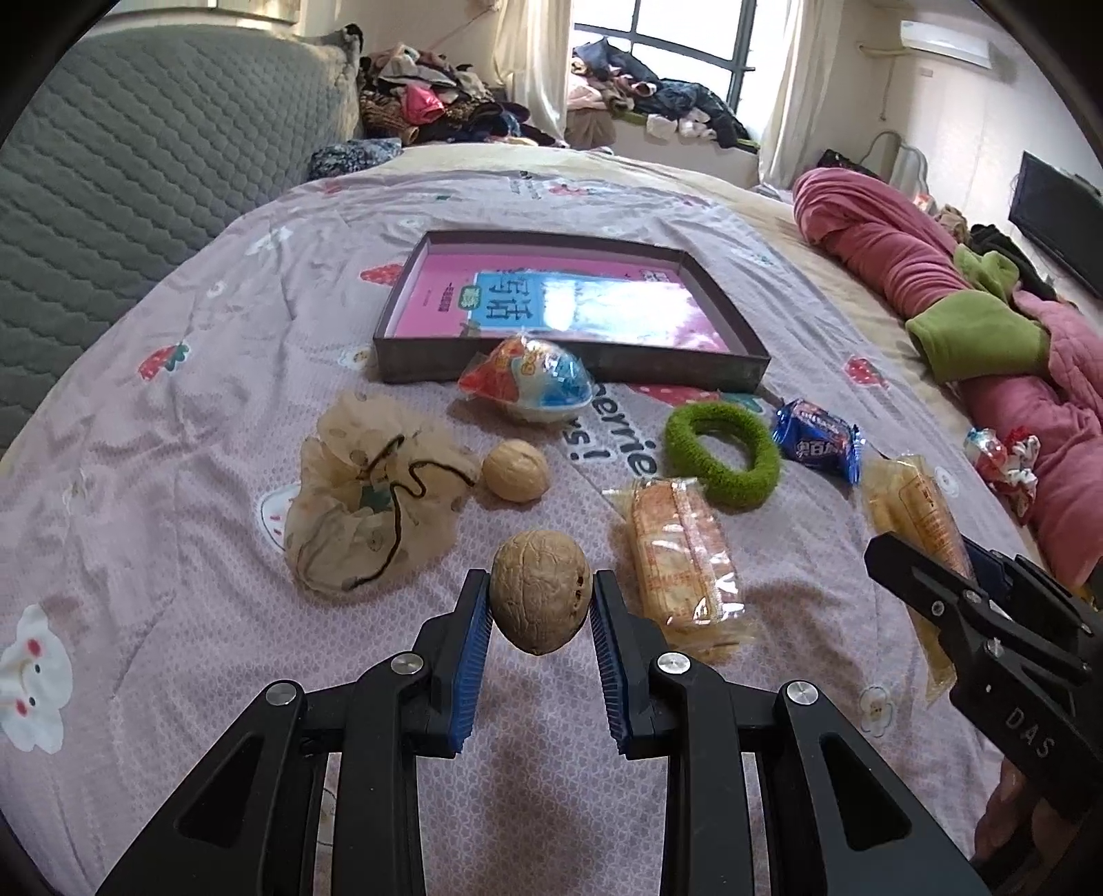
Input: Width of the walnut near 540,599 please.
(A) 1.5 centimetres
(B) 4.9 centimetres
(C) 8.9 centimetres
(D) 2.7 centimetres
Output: D
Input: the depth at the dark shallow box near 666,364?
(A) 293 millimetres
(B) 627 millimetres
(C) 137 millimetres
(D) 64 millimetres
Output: A
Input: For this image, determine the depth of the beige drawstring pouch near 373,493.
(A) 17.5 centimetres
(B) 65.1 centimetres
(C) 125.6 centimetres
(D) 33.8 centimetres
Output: A
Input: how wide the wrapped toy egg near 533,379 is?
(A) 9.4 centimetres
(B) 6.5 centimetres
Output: B
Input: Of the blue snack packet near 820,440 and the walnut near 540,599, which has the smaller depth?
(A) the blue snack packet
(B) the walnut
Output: B
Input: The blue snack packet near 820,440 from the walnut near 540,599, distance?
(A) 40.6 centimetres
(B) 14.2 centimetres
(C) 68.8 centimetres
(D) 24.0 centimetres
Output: D
